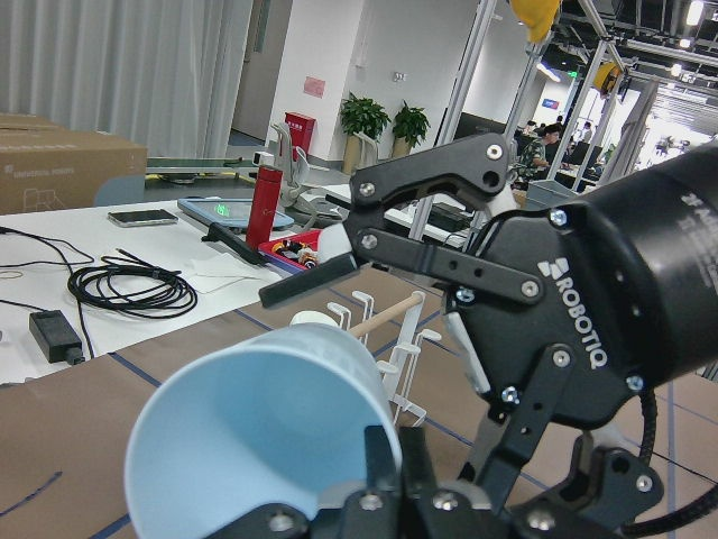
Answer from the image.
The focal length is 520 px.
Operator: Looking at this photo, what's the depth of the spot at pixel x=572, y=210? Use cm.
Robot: 18.4
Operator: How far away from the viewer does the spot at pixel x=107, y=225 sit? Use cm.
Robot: 130.2
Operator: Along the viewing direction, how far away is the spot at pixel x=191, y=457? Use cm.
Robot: 17.6
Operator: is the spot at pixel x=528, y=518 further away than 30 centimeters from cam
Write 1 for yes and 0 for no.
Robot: 0
